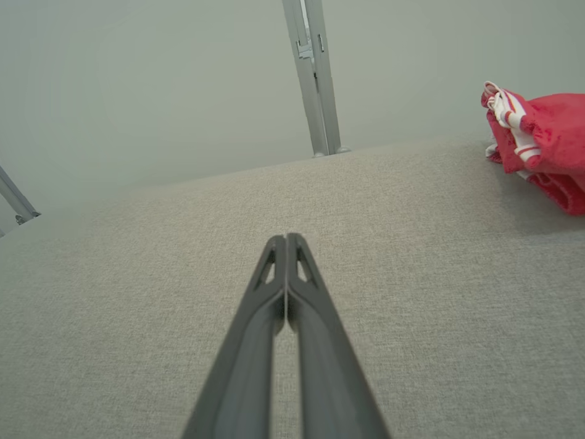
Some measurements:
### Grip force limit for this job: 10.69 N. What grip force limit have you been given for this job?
10.69 N

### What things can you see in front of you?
Crumpled cloth, light speckled surface, pale wall or panel, metal posts, gripper fingers

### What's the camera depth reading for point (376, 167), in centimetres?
About 39.7 centimeters

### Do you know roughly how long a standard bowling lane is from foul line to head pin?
About 18 metres (60 feet)

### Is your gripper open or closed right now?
Closed

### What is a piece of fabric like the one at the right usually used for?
Wearing, or wiping and drying things

